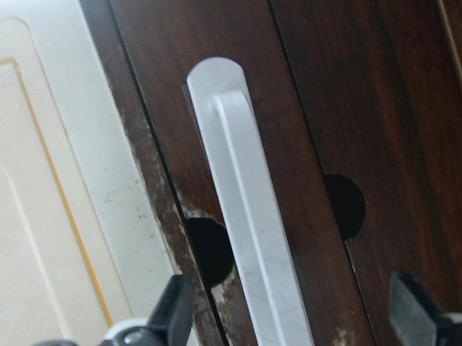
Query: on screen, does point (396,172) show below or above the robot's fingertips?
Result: above
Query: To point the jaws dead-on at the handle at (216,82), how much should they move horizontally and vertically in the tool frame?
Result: 3.6 centimeters to the left, then 8.3 centimeters up
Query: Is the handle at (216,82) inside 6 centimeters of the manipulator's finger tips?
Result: no
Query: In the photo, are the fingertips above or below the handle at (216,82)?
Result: below
